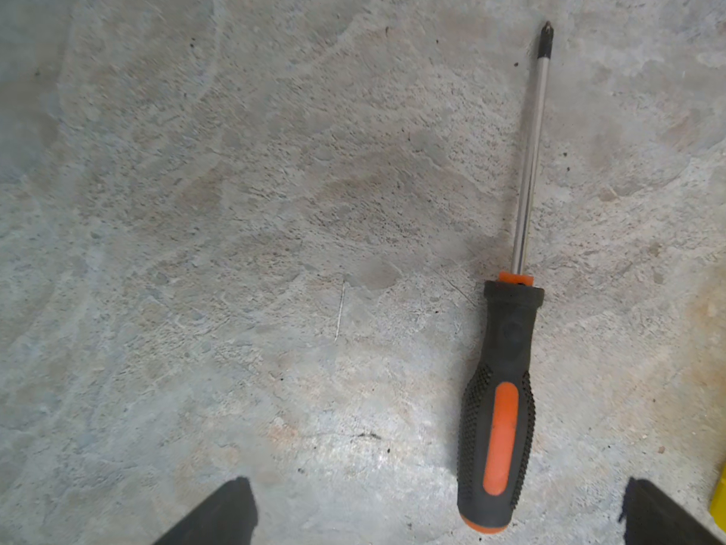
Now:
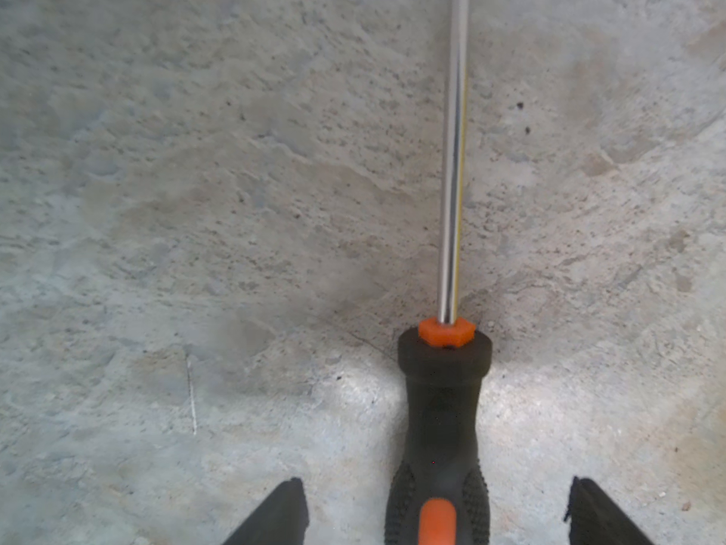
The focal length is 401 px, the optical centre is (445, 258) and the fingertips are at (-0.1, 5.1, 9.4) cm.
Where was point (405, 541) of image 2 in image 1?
[484, 411]
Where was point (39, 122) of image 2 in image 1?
[295, 125]
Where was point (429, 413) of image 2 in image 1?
[502, 331]
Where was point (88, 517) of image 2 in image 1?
[247, 395]
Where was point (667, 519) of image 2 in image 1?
[648, 459]
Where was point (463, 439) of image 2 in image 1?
[523, 351]
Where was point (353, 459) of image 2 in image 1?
[436, 375]
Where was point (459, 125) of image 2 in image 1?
[530, 159]
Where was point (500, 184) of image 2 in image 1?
[550, 198]
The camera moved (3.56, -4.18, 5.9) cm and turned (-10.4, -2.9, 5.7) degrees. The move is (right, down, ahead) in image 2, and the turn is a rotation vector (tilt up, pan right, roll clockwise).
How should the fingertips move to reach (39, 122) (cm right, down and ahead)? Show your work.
Match in image 1: (295, 125)
Lens distortion: small
Corrected for the turn = (295, 125) rotated by (10.4, 2.9, -5.7) degrees = (290, 58)
Parallax in x = 290 - 39 = 251 px
Pixels from centre = 290 - 445 = -155 px
Depth = (focal length * move right - pixels from centre * move ahead) / parallax = (401 * 3.56 - (-155) * 5.9) / 251 = (1427.56 - (-914.5)) / 251 = 2342.06 / 251 = 9.3 cm
Right of the camera ~ -9.5 cm
Down from the camera ~ -3.0 cm
Offset = (right, down, depth) - fingertips = (-9.5, -3.0, 9.3) - (-0.1, 5.1, 9.4) = (-9.4, -8.1, -0.1) cm
Between the fingers? no
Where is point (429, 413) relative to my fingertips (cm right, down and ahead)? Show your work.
Match in image 1: (502, 331)
Lens distortion: small
Corrected for the turn = (502, 331) rotated by (10.4, 2.9, -5.7) degrees = (525, 251)
Parallax in y = 251 - 413 = -162 px
Pixels from centre = 251 - 258 = -7 px
Depth = (focal length * move down - pixels from centre * move ahead) / parallax = (401 * (-4.18) - (-7) * 5.9) / (-162) = (-1676.18 - (-41.3)) / (-162) = -1634.88 / (-162) = 10.1 cm
Right of the camera ~ -0.4 cm
Down from the camera ~ 3.6 cm
Offset = (right, down, depth) - fingertips = (-0.4, 3.6, 10.1) - (-0.1, 5.1, 9.4) = (-0.3, -1.5, 0.7) cm
Between the fingers? maybe
